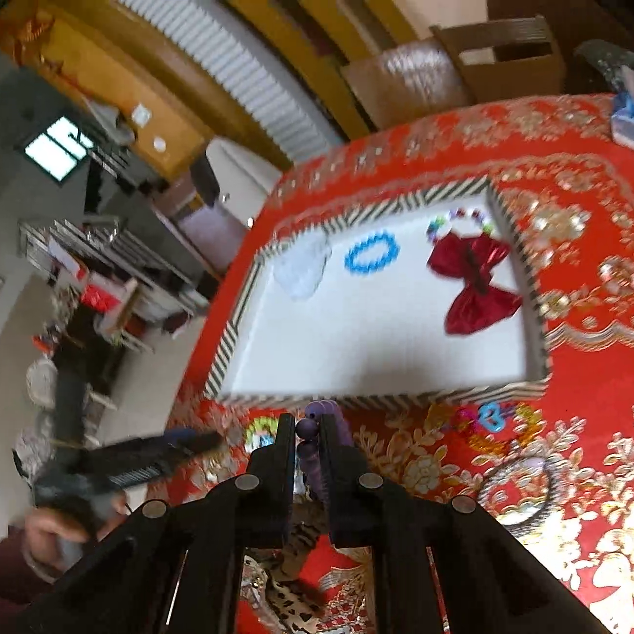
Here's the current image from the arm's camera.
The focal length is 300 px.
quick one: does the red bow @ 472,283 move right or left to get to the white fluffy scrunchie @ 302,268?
left
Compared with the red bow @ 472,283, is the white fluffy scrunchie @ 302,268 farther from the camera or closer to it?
farther
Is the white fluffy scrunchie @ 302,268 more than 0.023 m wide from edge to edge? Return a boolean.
True
